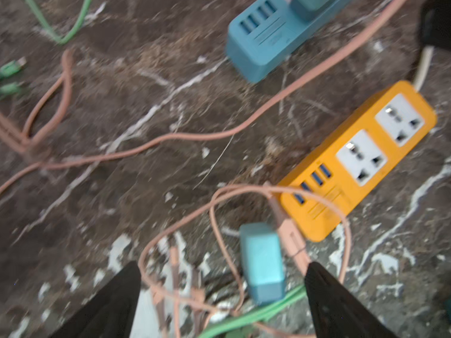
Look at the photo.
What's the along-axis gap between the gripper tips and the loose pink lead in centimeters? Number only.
8.0
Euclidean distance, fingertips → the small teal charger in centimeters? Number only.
6.4
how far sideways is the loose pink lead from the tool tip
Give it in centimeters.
1.0 left
